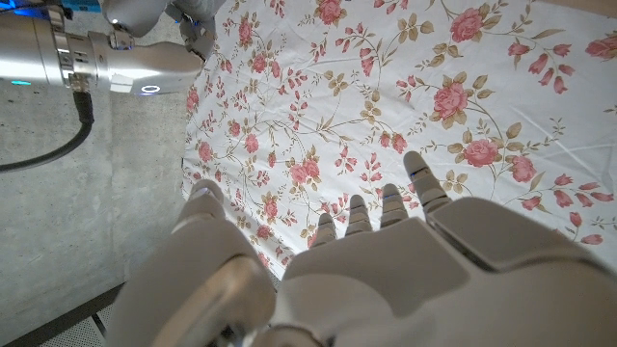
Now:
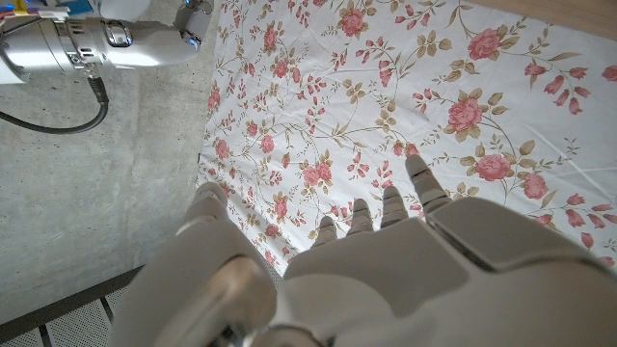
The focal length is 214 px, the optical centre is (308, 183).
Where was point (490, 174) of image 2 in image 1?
[478, 160]
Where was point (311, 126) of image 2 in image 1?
[295, 122]
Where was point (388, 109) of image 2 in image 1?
[373, 99]
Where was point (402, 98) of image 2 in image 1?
[386, 87]
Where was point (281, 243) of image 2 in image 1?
[274, 243]
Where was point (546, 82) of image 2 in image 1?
[530, 61]
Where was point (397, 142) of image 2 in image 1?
[384, 133]
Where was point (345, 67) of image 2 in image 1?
[326, 58]
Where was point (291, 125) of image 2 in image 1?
[275, 122]
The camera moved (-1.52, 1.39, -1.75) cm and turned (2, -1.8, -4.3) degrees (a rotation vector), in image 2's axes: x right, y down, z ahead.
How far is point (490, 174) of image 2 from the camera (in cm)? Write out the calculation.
Match in image 1: (478, 160)
Lens distortion: small
Corrected for the turn = (478, 160) rotated by (-2, 1.8, 4.3) degrees = (490, 180)
Parallax in y = 180 − 174 = 6 px, too small to triangulate
Depth by eye ≈ 40.7 cm
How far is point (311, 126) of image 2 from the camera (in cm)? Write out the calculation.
Match in image 1: (295, 122)
Lens distortion: small
Corrected for the turn = (295, 122) rotated by (-2, 1.8, 4.3) degrees = (306, 130)
Parallax in x = 306 − 311 = -5 px, too small to triangulate
Depth by eye ≈ 62.0 cm
